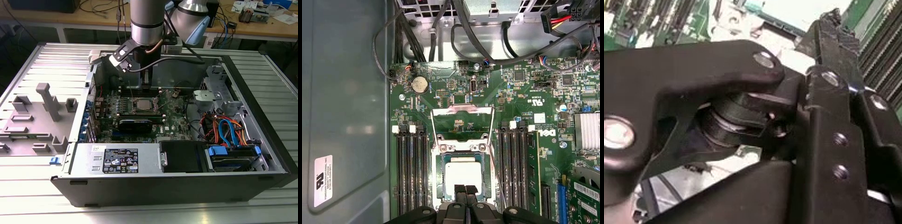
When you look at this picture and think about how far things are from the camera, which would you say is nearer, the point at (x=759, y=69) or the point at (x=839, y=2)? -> the point at (x=759, y=69)
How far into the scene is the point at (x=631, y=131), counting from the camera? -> 7.4 cm
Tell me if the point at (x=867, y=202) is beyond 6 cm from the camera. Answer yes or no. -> yes
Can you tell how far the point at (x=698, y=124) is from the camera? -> 11.2 cm
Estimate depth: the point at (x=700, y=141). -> 11.0 cm
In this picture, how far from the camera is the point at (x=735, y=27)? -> 21.7 cm
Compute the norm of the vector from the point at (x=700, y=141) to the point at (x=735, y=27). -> 11.7 cm
